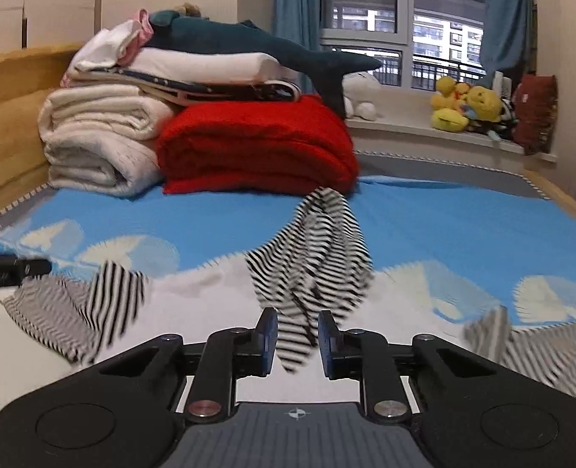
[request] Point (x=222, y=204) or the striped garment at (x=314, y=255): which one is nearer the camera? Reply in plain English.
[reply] Comparing point (x=222, y=204) and the striped garment at (x=314, y=255), the smaller distance from the camera belongs to the striped garment at (x=314, y=255).
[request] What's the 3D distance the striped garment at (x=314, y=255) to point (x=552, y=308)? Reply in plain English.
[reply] The distance of the striped garment at (x=314, y=255) from point (x=552, y=308) is about 508 mm.
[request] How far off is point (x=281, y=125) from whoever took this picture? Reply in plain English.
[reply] The picture puts point (x=281, y=125) at a depth of 787 mm.
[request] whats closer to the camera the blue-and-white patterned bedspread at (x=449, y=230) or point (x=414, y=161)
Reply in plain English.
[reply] Of the blue-and-white patterned bedspread at (x=449, y=230) and point (x=414, y=161), the lower depth value goes to the blue-and-white patterned bedspread at (x=449, y=230).
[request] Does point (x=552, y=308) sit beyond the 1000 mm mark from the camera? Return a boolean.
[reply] false
